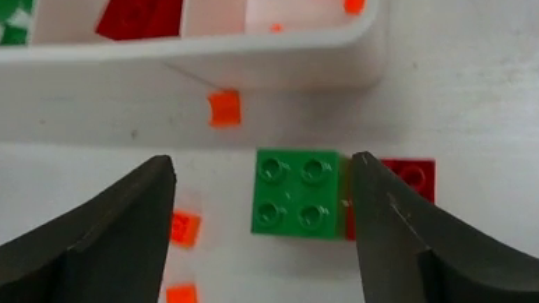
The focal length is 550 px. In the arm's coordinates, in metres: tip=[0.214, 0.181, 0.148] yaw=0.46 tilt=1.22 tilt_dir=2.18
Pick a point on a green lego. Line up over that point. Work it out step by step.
Green lego: pixel (300, 191)
Spot straight below the gripper: (319, 191)
Gap right in the image ≈ -0.007 m
Gap up in the image ≈ 0.000 m
Image right, in the arm's axes = (cos(yaw), sin(yaw)) = (cos(0.46), sin(0.46)) = (0.896, 0.444)
Image up, in the arm's axes = (-sin(yaw), cos(yaw)) = (-0.444, 0.896)
Move = gap right * image right + gap up * image up = -0.007 * (0.896, 0.444) + 0.000 * (-0.444, 0.896) = (-0.006, -0.003) m
Target = tip + move = (0.214, 0.181) + (-0.006, -0.003) = (0.208, 0.178) m
Distance to move = sqrt((-0.006)^2 + (-0.003)^2) = 0.007 m
Lined up already (within 0.02 m)? 0.007 < 0.02, so yes
